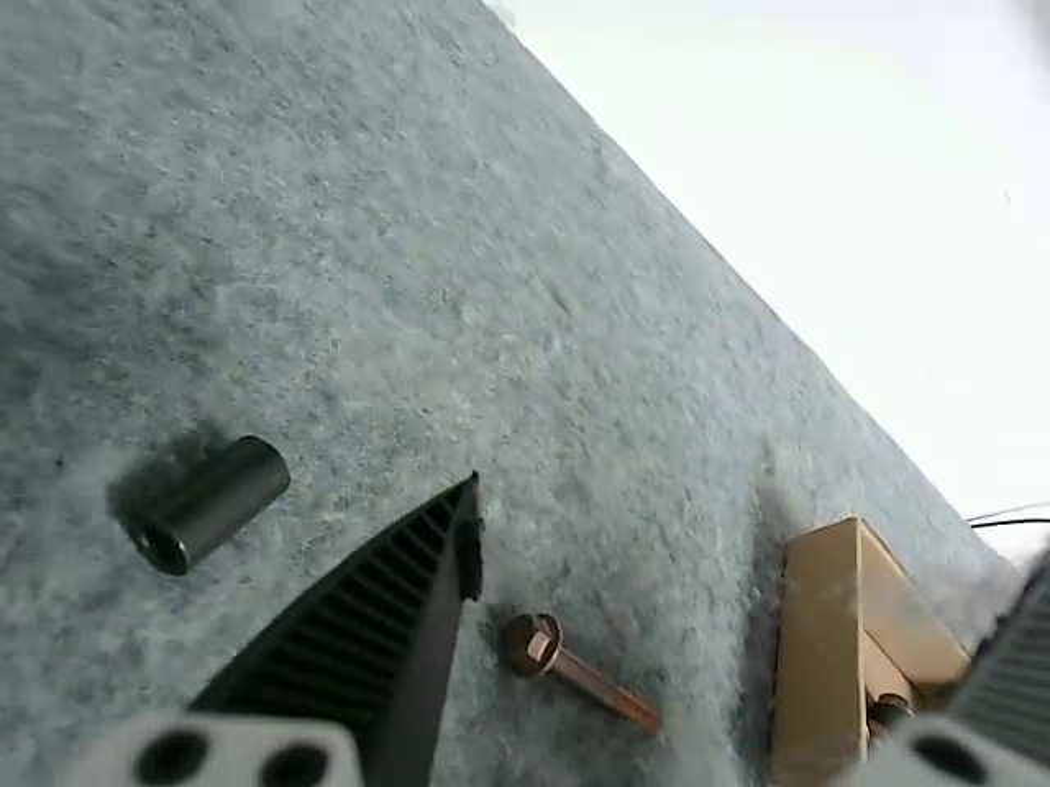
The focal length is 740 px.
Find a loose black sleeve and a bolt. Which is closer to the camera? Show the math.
Loose black sleeve: pixel (205, 500), depth ≈ 16.5 cm
Bolt: pixel (575, 664), depth ≈ 23.1 cm
Compare the depths: 16.5 < 23.1
Answer: loose black sleeve
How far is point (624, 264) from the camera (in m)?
0.38
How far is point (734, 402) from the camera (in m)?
0.41
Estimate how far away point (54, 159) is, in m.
0.18
